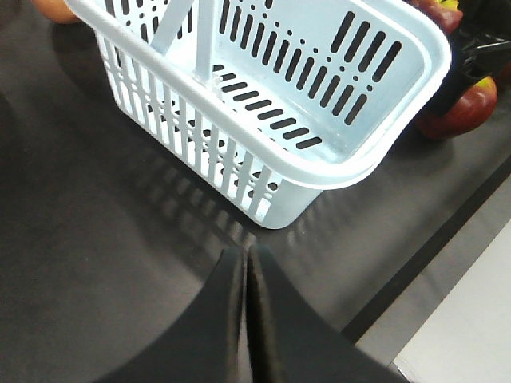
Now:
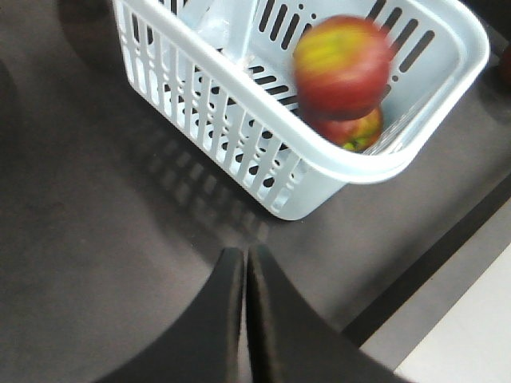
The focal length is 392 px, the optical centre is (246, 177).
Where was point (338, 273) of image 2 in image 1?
[324, 278]
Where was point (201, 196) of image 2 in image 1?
[188, 210]
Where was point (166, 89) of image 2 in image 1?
[149, 110]
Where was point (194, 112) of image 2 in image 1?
[176, 130]
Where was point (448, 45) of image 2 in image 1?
[414, 54]
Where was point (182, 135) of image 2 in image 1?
[168, 151]
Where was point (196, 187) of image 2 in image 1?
[183, 202]
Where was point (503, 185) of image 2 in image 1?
[485, 185]
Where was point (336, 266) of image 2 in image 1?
[322, 271]
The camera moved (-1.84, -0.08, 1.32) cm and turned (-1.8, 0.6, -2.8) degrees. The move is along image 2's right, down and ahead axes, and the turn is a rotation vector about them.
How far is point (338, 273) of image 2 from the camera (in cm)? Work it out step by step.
Match in image 1: (324, 278)
Lens distortion: small
Without the rotation = (324, 278) rotated by (1.8, -0.6, 2.8) degrees = (314, 268)
Shift in x = 314 − 338 = -24 px
Pixels from centre = 314 − 246 = 68 px
Depth = (focal length × move right − pixels from centre × move ahead) ÷ shift = (392 × (-1.84) − 68 × 1.32) ÷ (-24) = (-721.28 − 89.76) ÷ (-24) = -811.04 ÷ (-24) = 33.8 cm
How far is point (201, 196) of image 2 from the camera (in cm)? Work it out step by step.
Match in image 1: (188, 210)
Lens distortion: small
Without the rotation = (188, 210) rotated by (1.8, -0.6, 2.8) degrees = (183, 195)
Shift in x = 183 − 201 = -18 px
Pixels from centre = 183 − 246 = -63 px
Depth = (focal length × move right − pixels from centre × move ahead) ÷ shift = (392 × (-1.84) − (-63) × 1.32) ÷ (-18) = (-721.28 − (-83.16)) ÷ (-18) = -638.12 ÷ (-18) = 35.5 cm
